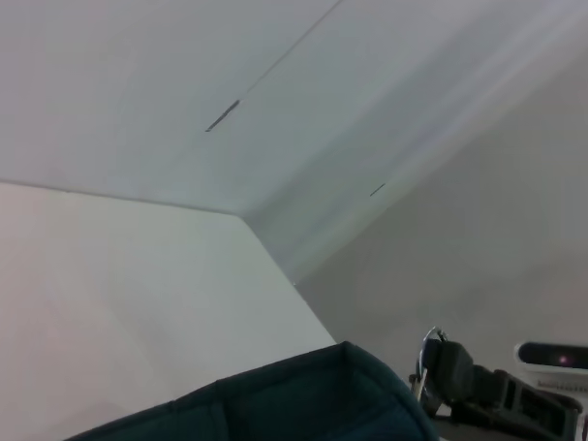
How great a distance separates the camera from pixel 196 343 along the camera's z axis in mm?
507

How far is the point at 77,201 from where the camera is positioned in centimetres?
49.2

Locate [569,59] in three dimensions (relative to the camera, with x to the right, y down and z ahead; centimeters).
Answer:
(58.8, -34.4, 128.5)

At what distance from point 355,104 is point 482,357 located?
36.93 inches

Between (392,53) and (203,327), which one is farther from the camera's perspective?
(392,53)

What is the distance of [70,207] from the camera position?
1.570 ft

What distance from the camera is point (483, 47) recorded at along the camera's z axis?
82.8 centimetres

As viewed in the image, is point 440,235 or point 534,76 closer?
point 534,76

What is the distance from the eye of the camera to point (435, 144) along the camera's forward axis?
1.17 meters

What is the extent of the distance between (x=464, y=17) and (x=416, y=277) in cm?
84.7

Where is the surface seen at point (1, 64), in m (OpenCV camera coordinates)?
(-0.163, -0.087, 0.331)

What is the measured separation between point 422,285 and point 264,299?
83.2 cm

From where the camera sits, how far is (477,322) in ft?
4.68

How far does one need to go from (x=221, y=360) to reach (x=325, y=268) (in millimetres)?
969

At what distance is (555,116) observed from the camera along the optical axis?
1.37m

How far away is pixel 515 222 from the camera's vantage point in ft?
4.59

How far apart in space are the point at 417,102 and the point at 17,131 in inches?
23.53

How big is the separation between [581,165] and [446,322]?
475 millimetres

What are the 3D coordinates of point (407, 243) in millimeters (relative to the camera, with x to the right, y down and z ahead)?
(276, 57, 1444)

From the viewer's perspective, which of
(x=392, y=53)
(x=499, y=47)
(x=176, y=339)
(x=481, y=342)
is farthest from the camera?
(x=481, y=342)

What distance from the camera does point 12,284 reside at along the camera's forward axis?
37.1 cm

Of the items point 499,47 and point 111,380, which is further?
point 499,47

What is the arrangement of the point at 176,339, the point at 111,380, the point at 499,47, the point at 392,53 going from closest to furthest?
the point at 111,380
the point at 176,339
the point at 392,53
the point at 499,47
